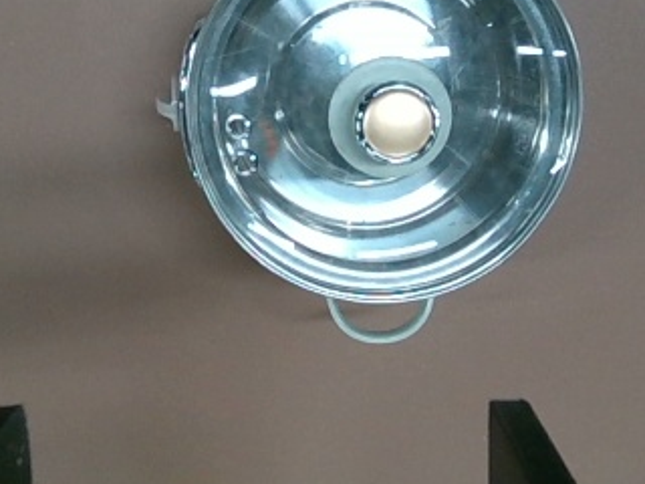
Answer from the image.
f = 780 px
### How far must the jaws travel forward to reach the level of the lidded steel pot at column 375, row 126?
Roughly 10.4 inches.

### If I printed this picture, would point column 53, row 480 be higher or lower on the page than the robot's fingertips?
Point column 53, row 480 is lower in the picture.

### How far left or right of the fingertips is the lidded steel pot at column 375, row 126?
From here, 1.9 inches right.

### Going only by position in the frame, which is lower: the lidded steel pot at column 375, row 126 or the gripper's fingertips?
The gripper's fingertips are lower in the frame.

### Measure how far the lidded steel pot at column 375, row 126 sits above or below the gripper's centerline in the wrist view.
Offset is 1.3 inches up.

